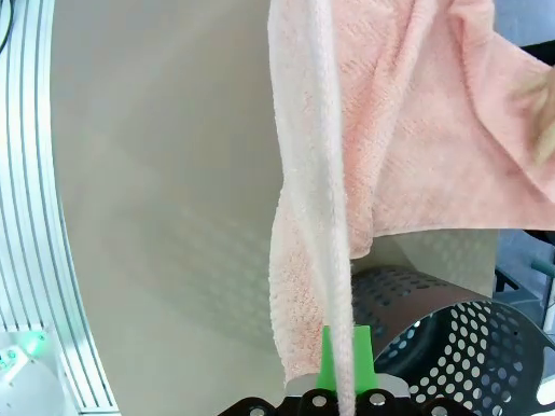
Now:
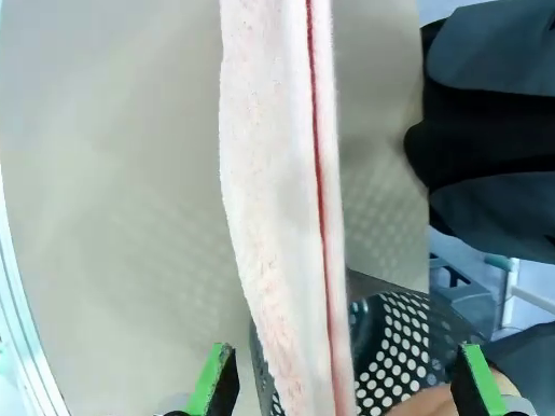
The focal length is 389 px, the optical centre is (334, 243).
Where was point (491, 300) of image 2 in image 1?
[539, 306]
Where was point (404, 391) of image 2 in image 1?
[465, 398]
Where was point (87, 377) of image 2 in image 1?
[138, 371]
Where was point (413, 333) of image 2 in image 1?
[479, 340]
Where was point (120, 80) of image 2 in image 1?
[190, 63]
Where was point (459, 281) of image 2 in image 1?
[506, 286]
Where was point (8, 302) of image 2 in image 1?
[53, 288]
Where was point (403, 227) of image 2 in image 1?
[473, 232]
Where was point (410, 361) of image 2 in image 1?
[473, 368]
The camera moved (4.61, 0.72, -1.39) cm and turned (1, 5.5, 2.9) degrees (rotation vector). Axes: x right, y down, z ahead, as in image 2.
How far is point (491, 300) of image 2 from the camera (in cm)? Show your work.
Match in image 1: (539, 306)
Lens distortion: too large to triangulate
Depth ≈ 135.5 cm
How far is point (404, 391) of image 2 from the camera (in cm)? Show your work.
Match in image 1: (465, 398)
Lens distortion: too large to triangulate
Depth ≈ 50.3 cm
